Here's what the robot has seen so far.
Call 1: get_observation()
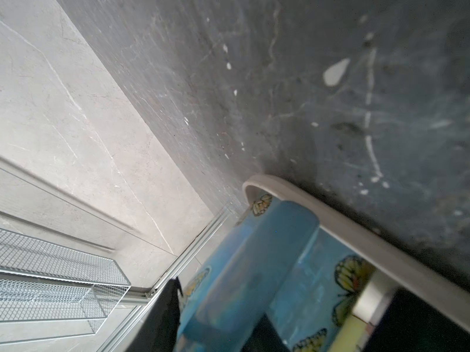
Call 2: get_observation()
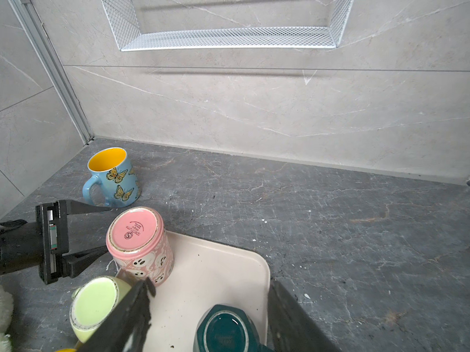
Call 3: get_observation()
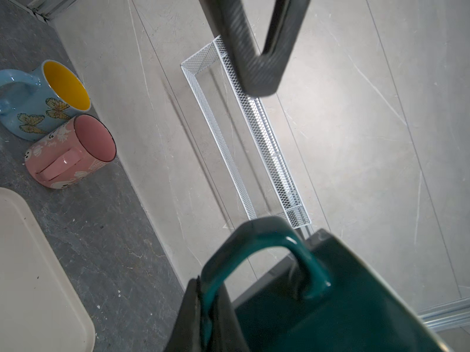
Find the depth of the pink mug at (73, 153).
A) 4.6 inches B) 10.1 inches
B
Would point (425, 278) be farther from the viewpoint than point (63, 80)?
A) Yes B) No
A
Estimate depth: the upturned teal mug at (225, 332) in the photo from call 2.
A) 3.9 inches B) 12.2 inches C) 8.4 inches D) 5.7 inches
C
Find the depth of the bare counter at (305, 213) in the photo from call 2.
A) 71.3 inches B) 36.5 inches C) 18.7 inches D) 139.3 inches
C
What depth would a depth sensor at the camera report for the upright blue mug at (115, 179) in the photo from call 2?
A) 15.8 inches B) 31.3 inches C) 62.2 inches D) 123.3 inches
A
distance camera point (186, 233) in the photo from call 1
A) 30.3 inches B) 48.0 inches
A
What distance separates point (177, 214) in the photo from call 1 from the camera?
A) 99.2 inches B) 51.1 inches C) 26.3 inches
C
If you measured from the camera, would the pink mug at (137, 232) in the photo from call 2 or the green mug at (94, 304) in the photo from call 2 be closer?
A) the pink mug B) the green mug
B
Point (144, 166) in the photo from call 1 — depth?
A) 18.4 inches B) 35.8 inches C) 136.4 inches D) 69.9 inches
A
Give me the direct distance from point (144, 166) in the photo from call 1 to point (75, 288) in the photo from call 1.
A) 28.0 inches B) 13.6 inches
B
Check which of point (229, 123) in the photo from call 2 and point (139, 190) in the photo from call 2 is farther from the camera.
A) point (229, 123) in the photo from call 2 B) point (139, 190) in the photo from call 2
A
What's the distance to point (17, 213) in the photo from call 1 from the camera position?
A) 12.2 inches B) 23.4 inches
A
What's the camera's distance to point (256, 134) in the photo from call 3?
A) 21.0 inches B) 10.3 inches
A
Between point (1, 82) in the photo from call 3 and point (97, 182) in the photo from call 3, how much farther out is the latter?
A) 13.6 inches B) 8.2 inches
B
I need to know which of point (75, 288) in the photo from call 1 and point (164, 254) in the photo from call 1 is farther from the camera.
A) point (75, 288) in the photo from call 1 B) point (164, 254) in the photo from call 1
B
